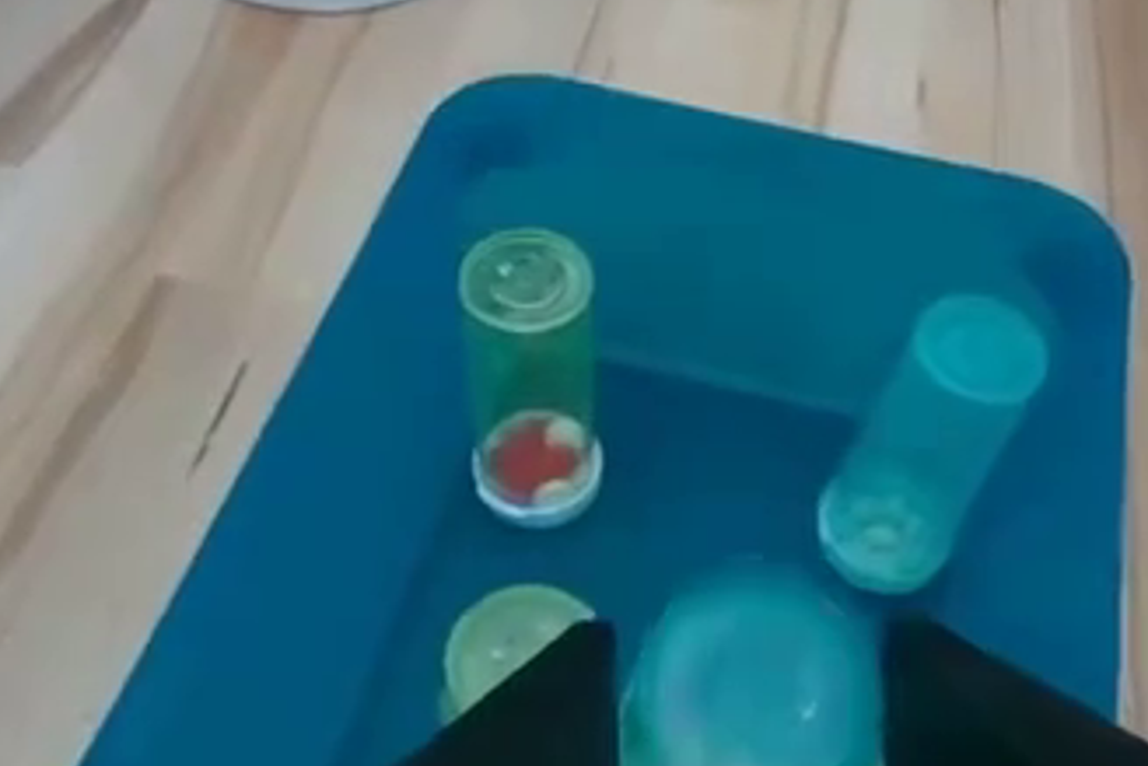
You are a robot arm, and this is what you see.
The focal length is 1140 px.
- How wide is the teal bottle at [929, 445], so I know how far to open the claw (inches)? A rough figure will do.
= 1
